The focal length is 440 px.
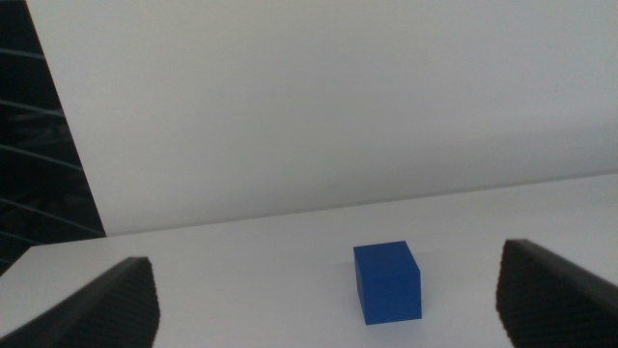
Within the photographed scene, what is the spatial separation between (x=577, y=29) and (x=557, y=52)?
36mm

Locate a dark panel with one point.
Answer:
(40, 145)

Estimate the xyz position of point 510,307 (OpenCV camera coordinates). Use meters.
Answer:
(0.051, 0.034, 0.114)

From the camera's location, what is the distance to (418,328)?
0.384 metres

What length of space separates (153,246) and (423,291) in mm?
345

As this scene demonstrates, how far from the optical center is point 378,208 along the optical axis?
594 millimetres

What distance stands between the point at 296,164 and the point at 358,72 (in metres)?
0.152

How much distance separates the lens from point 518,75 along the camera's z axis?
590mm

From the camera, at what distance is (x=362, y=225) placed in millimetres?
554

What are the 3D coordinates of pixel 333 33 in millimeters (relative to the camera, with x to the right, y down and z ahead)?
(25, -181, 554)

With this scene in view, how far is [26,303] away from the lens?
1.593 ft

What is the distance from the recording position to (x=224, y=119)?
58.9cm

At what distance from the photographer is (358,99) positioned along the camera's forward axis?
58.9 cm

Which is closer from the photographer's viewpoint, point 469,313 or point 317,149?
point 469,313

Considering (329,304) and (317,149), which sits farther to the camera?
(317,149)

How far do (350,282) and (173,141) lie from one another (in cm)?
31.3

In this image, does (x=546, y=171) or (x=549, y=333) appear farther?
(x=546, y=171)

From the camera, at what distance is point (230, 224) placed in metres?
0.599
